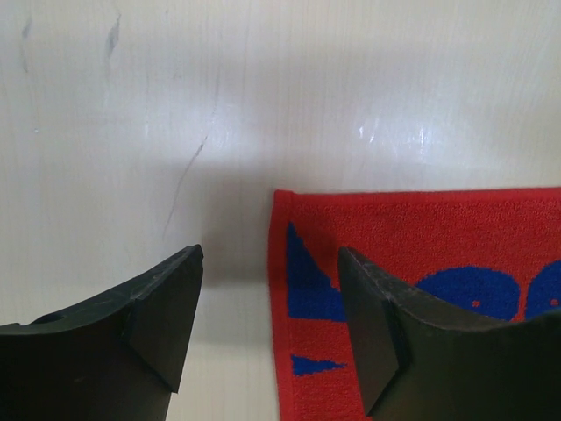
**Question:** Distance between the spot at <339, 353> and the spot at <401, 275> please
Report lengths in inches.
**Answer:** Roughly 2.0in in a straight line.

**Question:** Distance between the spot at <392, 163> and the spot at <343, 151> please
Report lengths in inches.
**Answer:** Roughly 0.9in in a straight line.

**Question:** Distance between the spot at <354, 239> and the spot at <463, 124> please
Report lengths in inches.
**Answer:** Roughly 2.7in in a straight line.

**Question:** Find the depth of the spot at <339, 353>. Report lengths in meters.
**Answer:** Approximately 0.172m.

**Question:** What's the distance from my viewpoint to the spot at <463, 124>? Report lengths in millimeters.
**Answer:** 148mm.

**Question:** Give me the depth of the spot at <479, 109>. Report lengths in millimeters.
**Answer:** Roughly 147mm.

